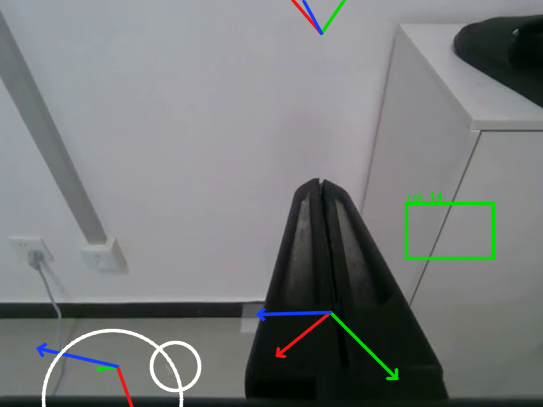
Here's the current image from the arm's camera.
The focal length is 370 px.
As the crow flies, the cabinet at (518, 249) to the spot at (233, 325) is 0.757 metres.
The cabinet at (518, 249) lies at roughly 0.413 metres from the camera.
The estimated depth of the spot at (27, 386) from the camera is 0.921 metres.
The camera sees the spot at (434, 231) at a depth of 0.397 metres.
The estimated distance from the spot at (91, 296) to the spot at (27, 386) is 0.246 metres.
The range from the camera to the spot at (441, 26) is 0.501 metres.
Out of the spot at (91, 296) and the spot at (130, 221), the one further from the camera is the spot at (91, 296).
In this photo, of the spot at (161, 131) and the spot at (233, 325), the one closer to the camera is the spot at (161, 131).
